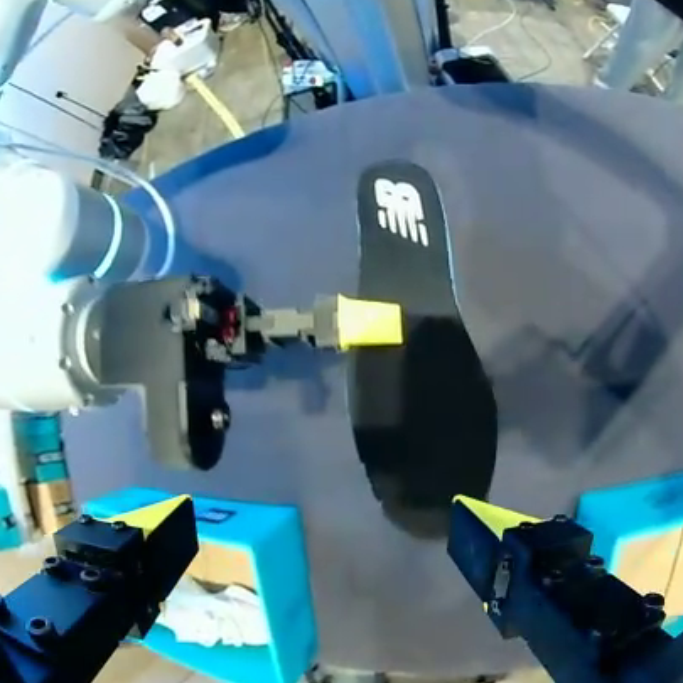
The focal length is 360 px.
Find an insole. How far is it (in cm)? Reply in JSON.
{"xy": [422, 402], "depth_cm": 19.8}
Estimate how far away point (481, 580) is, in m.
0.077
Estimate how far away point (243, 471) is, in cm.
53.9
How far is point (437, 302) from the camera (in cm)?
20.0
